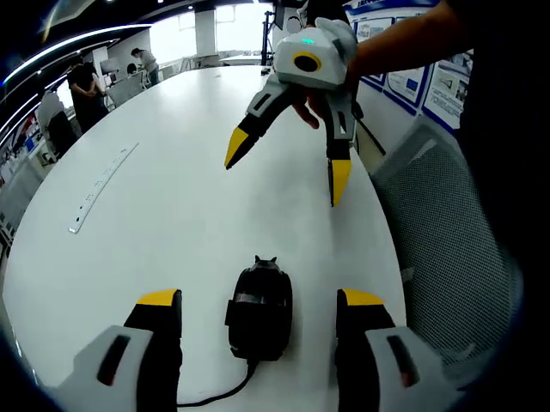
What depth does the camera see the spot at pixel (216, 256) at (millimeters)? 211 mm or so.
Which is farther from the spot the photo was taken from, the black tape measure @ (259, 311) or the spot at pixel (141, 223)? My answer is the spot at pixel (141, 223).
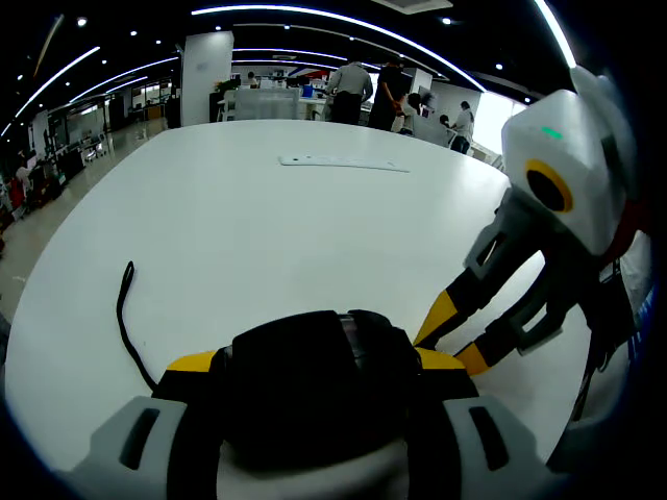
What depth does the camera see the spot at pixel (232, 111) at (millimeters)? 2127 mm or so.
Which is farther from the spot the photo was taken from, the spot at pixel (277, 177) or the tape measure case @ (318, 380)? My answer is the spot at pixel (277, 177).
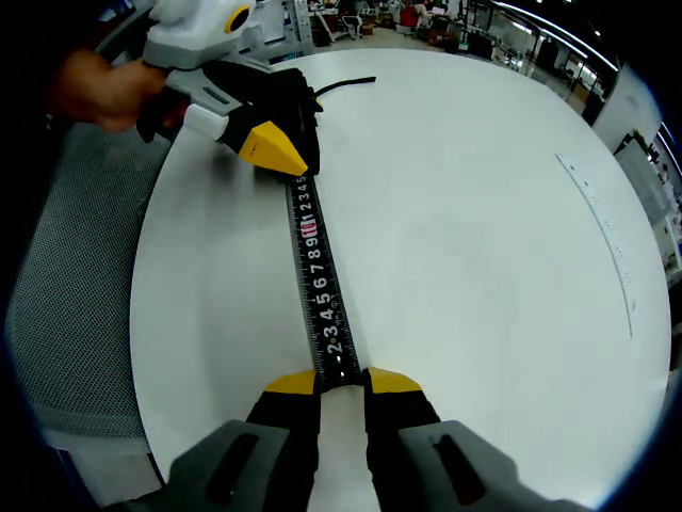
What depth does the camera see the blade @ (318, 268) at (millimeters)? 136 mm or so.
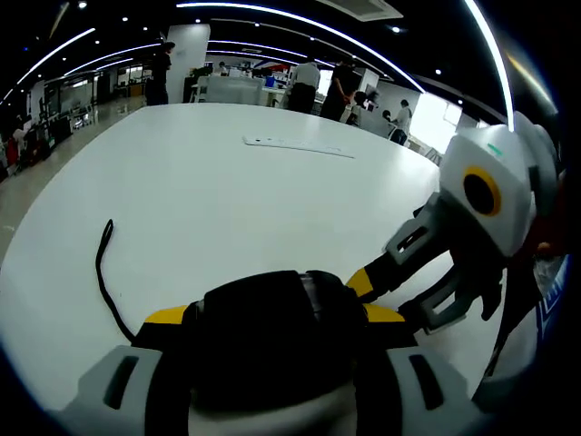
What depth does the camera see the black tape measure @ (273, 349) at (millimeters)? 49 mm or so.
